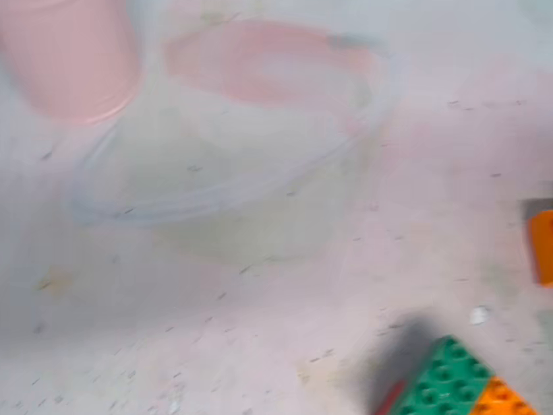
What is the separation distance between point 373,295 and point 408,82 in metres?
0.171

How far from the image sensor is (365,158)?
0.342 metres

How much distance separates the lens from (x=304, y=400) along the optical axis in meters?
0.275

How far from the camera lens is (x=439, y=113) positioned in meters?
0.364

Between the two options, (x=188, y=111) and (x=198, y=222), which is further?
(x=188, y=111)

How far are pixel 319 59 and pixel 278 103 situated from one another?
0.054 meters

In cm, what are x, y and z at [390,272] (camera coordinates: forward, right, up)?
(31.2, 8.0, -4.4)

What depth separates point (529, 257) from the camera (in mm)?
327

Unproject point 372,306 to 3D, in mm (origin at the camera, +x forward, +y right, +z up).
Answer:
(301, 66, -65)

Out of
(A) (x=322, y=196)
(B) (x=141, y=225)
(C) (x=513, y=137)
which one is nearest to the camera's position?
(B) (x=141, y=225)

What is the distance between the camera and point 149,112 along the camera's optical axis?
33.7 cm

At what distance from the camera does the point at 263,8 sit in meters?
0.384

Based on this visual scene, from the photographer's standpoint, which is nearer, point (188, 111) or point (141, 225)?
point (141, 225)

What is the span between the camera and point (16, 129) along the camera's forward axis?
0.322 meters

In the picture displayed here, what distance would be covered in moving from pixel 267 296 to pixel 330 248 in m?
0.056

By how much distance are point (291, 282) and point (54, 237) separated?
0.532ft

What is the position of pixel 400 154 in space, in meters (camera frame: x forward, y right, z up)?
(0.346, 0.095, 0.036)

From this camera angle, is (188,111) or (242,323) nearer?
(242,323)

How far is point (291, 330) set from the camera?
29.0cm

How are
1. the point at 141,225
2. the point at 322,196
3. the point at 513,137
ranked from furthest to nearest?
the point at 513,137 > the point at 322,196 > the point at 141,225

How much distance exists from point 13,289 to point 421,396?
260 mm

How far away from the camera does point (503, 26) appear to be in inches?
15.96
